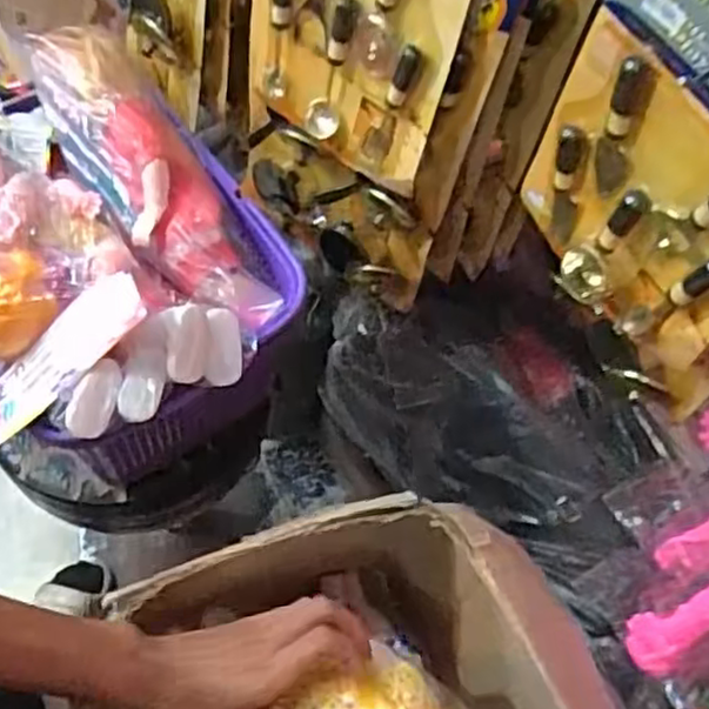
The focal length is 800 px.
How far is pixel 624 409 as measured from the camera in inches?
44.87

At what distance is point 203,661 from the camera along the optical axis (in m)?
0.536

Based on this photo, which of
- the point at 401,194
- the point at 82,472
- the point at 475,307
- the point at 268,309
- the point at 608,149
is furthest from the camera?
the point at 475,307

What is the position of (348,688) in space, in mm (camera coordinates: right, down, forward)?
(-5, 233, 556)

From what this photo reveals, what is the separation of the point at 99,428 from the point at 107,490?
0.865 feet

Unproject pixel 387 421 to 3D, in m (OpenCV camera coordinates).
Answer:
(0.045, 0.097, 1.150)

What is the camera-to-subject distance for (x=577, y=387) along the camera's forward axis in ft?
3.808

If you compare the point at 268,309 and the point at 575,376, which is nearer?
the point at 268,309

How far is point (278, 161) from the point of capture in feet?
3.129

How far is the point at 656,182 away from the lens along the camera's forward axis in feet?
1.953

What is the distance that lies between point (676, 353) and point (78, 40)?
0.633 metres

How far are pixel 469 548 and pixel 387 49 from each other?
0.424 m

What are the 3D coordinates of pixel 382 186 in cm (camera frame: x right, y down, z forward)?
(2.7, -16.5, 79.7)

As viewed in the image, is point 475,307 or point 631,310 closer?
point 631,310

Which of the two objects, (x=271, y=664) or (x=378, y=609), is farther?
(x=378, y=609)

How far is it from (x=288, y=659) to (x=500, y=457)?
58.5 centimetres

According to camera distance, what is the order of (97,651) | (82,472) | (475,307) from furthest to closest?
(475,307), (82,472), (97,651)

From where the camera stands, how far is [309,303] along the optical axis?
49.19 inches

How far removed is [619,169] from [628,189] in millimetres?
17

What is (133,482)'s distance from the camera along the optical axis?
86.9cm

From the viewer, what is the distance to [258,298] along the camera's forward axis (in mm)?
743

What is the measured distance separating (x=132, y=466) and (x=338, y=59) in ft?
1.520

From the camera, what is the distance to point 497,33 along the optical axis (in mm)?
645
